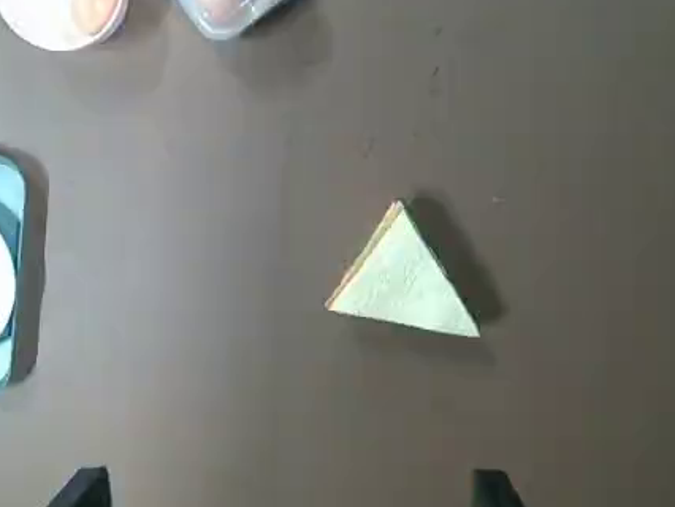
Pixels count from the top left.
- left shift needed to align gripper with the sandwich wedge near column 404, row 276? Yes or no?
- no
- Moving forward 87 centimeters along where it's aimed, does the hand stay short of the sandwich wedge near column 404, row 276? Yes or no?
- no
